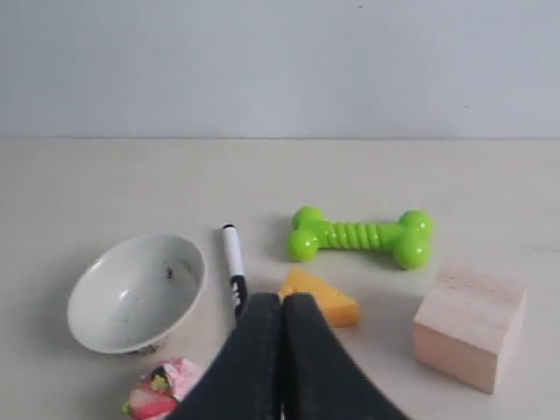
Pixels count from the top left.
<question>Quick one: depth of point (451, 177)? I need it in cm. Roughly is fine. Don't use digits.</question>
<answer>Fifty-nine centimetres.</answer>
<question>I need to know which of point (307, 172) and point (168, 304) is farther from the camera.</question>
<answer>Point (307, 172).</answer>
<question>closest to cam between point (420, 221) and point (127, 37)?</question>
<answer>Point (420, 221).</answer>
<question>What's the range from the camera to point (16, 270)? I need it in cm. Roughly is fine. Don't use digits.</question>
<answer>Sixty-five centimetres.</answer>
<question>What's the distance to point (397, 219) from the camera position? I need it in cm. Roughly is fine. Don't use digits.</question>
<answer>Fifty-seven centimetres.</answer>
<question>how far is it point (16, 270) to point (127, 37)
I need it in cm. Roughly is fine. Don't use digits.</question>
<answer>Twenty-nine centimetres.</answer>
